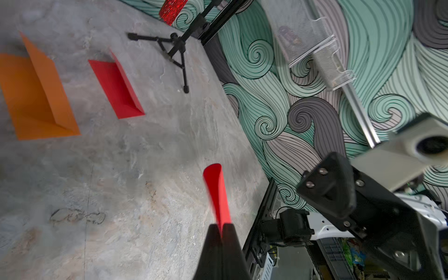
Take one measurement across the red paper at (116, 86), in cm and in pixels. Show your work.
Physical size ≈ 12.0 cm
Endpoints: (103, 61), (132, 116)
Size in pixels = √((132 − 103)² + (116 − 61)²) = 62 px
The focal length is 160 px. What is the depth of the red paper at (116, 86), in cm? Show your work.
Depth = focal length × physical size ÷ size in pixels = 160 × 12.0 ÷ 62 = 31.0 cm
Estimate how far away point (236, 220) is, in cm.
45.3
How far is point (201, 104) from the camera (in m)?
0.541
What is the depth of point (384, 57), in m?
0.522
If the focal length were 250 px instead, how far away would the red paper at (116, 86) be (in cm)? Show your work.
Depth = focal length × physical size ÷ size in pixels = 250 × 12.0 ÷ 62 = 48.4 cm
